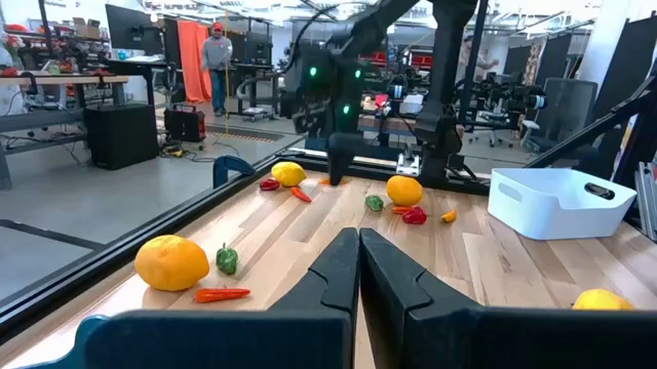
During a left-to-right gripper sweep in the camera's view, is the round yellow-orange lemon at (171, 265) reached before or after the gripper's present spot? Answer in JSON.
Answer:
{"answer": "before"}
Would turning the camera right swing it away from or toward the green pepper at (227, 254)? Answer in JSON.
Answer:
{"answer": "away from"}
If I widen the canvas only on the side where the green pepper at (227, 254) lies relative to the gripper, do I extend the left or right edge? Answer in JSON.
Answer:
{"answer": "left"}
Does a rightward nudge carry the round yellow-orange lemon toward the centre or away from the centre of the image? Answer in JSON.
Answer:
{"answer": "toward the centre"}
